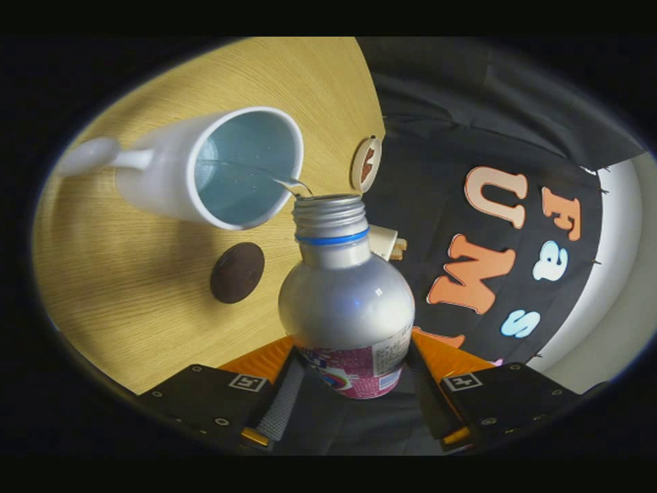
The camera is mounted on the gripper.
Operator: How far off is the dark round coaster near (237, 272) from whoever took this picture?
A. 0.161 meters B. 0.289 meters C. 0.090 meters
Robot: B
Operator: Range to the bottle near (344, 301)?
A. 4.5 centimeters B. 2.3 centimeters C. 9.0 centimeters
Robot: C
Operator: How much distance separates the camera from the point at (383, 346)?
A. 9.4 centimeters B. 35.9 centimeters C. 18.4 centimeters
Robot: A
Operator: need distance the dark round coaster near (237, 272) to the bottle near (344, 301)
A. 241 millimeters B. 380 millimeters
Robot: A
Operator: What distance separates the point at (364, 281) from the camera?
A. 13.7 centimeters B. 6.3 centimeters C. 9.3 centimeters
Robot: C
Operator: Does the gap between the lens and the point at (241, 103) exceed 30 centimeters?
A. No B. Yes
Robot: A
